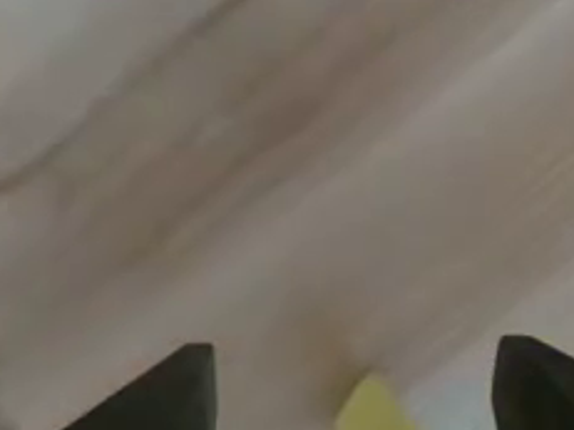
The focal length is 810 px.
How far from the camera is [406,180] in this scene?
0.135 meters

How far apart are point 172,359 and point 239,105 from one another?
4.4 cm

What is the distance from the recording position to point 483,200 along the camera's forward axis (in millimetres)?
140

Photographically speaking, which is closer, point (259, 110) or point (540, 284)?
point (259, 110)

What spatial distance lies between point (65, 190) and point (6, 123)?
0.013m

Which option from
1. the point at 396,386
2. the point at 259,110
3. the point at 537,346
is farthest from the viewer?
the point at 396,386

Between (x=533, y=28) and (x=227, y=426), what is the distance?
8.6 centimetres

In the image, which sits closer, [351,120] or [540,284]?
[351,120]

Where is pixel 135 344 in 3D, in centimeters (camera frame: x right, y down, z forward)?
(-2.5, 2.1, 13.3)

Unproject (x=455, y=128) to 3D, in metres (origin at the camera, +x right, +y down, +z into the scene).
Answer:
(0.028, -0.014, 0.135)

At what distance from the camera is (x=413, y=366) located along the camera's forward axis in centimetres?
14.8

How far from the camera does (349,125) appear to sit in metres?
0.130

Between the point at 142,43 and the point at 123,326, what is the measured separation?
1.79 inches

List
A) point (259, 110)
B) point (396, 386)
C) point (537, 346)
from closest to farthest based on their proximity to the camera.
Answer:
1. point (537, 346)
2. point (259, 110)
3. point (396, 386)

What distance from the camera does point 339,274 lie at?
13.8 cm

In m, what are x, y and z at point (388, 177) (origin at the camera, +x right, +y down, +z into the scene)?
(0.017, -0.006, 0.134)

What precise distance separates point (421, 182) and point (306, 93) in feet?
0.085

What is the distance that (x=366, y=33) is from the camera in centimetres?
12.5

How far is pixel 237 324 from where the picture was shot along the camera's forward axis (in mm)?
136

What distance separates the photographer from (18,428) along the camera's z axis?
5.22 inches

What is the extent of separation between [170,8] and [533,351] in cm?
6.9

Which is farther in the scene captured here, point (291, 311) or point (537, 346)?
point (291, 311)

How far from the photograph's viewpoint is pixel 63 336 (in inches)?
5.09
